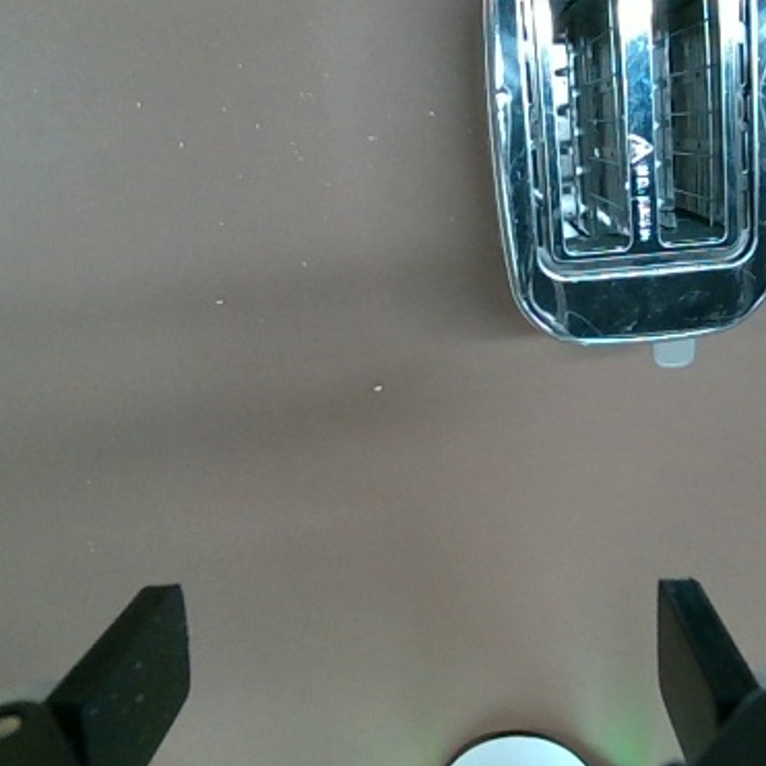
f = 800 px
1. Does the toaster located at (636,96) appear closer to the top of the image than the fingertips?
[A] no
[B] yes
B
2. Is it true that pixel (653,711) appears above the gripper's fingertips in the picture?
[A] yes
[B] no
B
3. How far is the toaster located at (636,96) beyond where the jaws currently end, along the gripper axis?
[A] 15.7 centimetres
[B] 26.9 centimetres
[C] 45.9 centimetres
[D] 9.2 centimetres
B
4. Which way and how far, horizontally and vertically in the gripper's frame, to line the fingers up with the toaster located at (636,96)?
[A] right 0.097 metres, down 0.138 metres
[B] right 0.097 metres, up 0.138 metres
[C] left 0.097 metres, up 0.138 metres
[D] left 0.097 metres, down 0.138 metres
B
